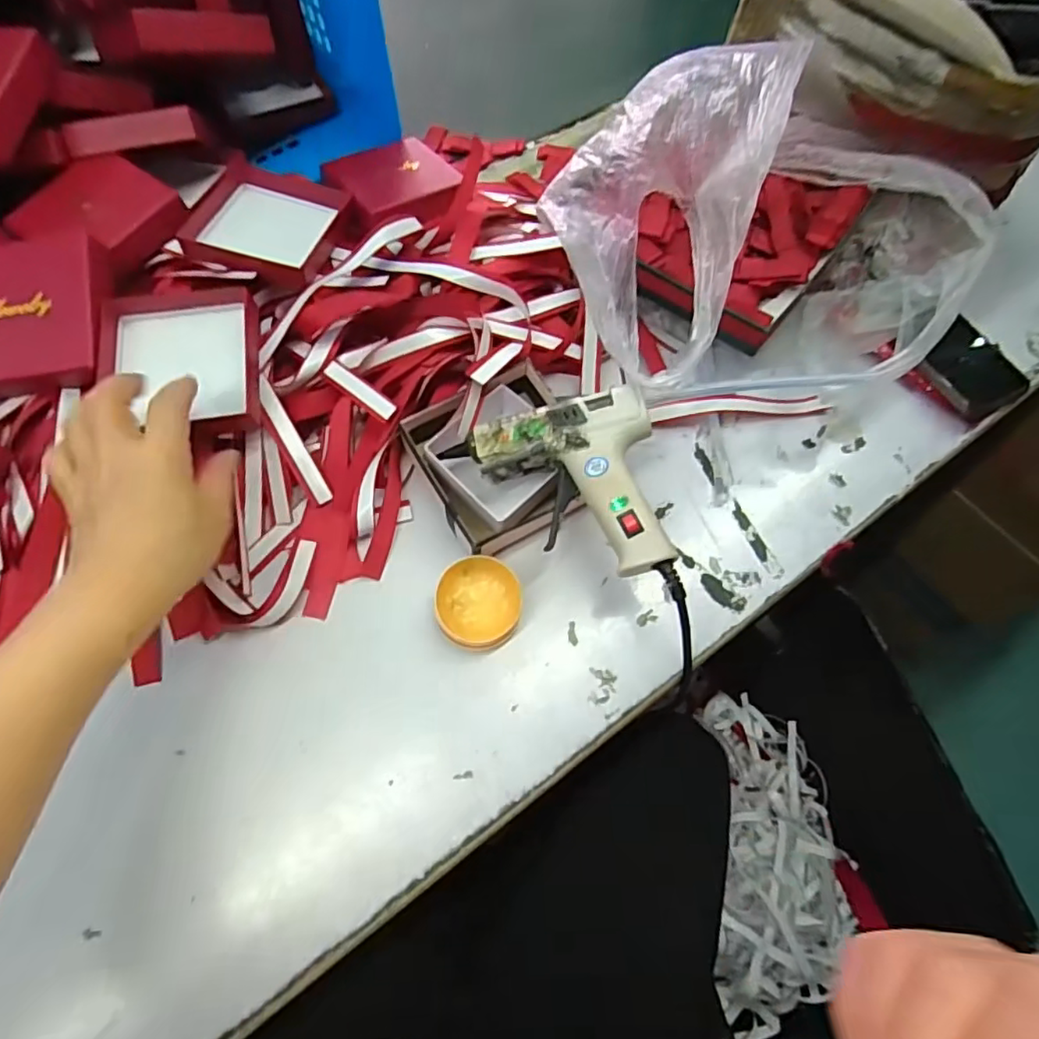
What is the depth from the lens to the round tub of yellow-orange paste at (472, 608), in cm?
38.0
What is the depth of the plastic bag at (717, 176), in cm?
42.2
